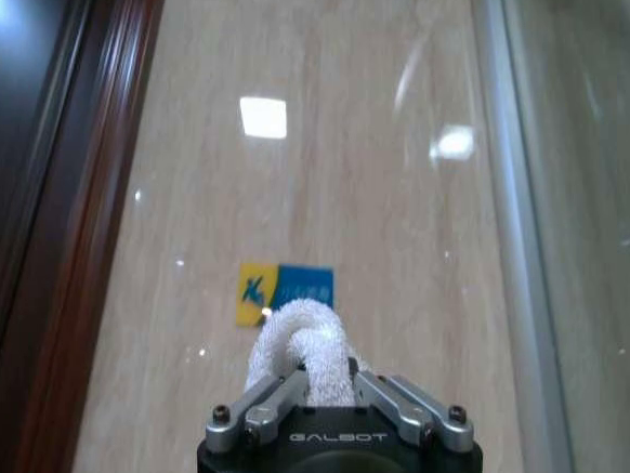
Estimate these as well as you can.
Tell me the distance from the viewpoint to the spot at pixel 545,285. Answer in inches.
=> 17.3 in
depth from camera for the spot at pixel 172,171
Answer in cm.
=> 49.6 cm
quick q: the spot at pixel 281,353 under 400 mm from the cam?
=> Yep
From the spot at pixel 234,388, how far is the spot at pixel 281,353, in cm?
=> 25.6 cm
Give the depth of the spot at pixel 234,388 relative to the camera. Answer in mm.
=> 417 mm
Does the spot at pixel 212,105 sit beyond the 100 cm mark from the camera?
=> Nope
